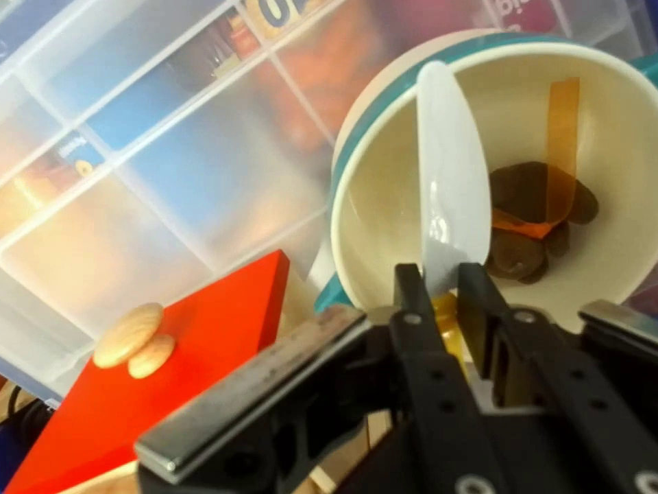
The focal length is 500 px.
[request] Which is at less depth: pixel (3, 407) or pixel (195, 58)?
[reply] pixel (195, 58)
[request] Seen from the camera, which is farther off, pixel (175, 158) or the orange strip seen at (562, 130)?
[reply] pixel (175, 158)
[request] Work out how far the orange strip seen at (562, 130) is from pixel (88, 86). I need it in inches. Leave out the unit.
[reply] 7.5
